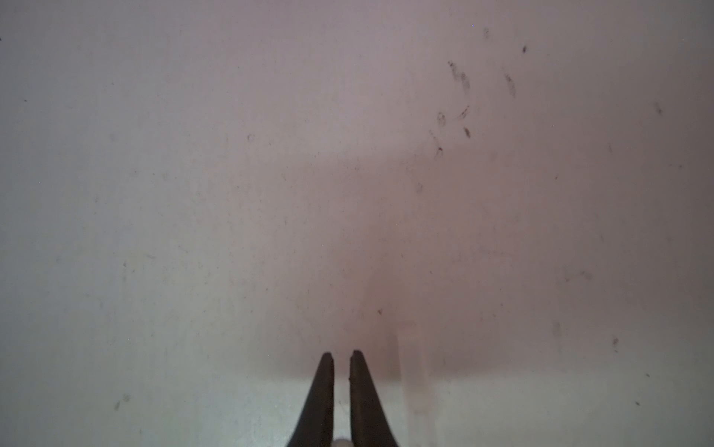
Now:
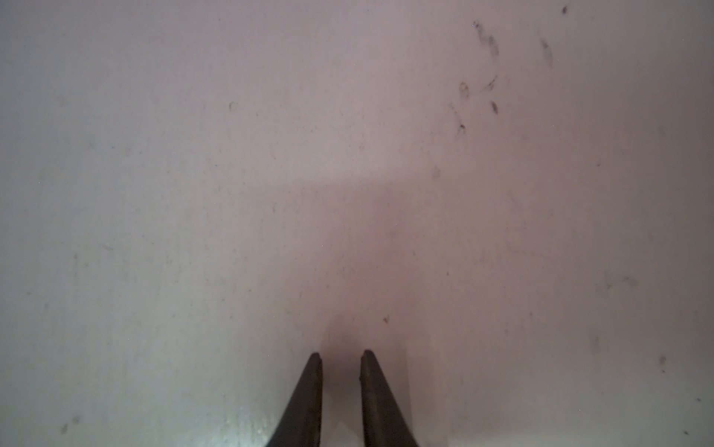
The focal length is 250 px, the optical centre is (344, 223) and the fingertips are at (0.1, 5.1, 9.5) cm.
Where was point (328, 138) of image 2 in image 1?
[329, 161]
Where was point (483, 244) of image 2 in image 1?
[460, 247]
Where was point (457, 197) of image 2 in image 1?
[438, 208]
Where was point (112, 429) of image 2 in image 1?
[155, 405]
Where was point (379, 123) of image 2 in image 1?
[371, 148]
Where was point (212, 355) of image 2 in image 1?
[236, 343]
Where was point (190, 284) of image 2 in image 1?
[218, 284]
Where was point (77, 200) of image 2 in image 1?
[125, 218]
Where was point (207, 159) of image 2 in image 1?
[230, 182]
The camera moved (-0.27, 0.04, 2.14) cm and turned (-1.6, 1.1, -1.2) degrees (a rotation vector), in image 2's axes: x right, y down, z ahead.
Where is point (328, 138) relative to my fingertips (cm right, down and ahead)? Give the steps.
In image 1: (329, 161)
Lens distortion: small
Without the rotation = (329, 161) rotated by (1.6, -1.1, 1.2) degrees = (325, 153)
Disparity in y = 153 - 138 = 15 px
Pixels from centre = 153 - 223 = -70 px
Depth = (focal length * move down - pixels from centre * move ahead) / disparity = (250 * 0.04 - (-70) * 2.14) / 15 = (10 - (-149.8)) / 15 = 159.8 / 15 = 10.7 cm
Right of the camera ~ -0.7 cm
Down from the camera ~ -3.4 cm
From the fingertips = (right, down, depth) - fingertips = (-0.7, -3.4, 10.7) - (0.1, 5.1, 9.5) = (-0.8, -8.5, 1.2) cm
Would the fingertips close on that exact spot? no
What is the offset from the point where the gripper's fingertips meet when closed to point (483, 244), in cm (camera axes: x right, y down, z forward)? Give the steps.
In image 1: (460, 247)
Lens distortion: small
Without the rotation = (460, 247) rotated by (1.6, -1.1, 1.2) degrees = (454, 242)
Disparity in x = 454 - 483 = -29 px
Pixels from centre = 454 - 344 = 110 px
Depth = (focal length * move right - pixels from centre * move ahead) / disparity = (250 * (-0.27) - 110 * 2.14) / (-29) = (-67.5 - 235.4) / (-29) = -302.9 / (-29) = 10.4 cm
Right of the camera = (x - centre x) * depth / focal length = (483 - 344) * 10.4 / 250 = 5.8 cm
Down from the camera = (y - centre y) * depth / focal length = (244 - 223) * 10.4 / 250 = 0.9 cm
From the fingertips = (right, down, depth) - fingertips = (5.8, 0.9, 10.4) - (0.1, 5.1, 9.5) = (5.7, -4.2, 0.9) cm
Would the fingertips close on that exact spot? no
